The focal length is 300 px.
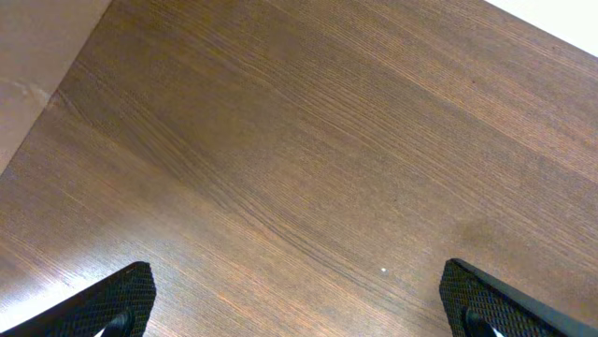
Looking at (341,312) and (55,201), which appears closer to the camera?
(341,312)

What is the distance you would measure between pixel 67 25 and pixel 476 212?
1.978 ft

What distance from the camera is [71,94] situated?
43.3 centimetres

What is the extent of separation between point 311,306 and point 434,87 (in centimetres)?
33.2

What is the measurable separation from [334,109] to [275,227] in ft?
0.583

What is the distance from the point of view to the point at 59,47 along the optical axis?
1.361ft

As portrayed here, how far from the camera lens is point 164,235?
1.343 feet

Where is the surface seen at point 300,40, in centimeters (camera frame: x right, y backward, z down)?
(0.0, -42.2, -17.9)

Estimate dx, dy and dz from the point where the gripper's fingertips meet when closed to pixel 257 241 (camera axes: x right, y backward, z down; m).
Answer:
(-0.056, -0.307, 0.062)

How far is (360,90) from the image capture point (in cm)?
41.2

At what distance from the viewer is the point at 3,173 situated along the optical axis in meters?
0.429

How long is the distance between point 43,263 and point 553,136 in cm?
70.9

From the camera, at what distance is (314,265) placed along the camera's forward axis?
0.396 m

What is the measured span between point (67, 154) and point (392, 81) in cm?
46.6

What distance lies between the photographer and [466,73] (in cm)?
40.6

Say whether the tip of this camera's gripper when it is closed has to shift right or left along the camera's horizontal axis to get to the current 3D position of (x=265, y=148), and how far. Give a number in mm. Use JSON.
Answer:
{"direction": "left", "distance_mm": 46}

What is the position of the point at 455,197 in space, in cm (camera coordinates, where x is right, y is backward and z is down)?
(20.2, -39.4, 3.6)

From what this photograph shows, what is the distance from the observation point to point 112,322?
0.076 meters

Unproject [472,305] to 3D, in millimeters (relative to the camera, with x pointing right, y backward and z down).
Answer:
(45, -79, 36)

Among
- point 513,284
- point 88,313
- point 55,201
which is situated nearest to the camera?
point 88,313

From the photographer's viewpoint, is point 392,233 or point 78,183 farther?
point 78,183

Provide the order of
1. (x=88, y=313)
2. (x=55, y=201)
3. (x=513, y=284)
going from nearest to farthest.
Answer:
(x=88, y=313), (x=513, y=284), (x=55, y=201)

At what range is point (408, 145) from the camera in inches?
15.84

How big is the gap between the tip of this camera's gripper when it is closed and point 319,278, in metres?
0.319

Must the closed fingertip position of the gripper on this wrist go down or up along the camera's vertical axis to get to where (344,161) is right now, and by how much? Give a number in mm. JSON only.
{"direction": "up", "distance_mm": 44}

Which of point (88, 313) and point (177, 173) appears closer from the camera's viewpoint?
point (88, 313)

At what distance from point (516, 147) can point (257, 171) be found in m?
0.343
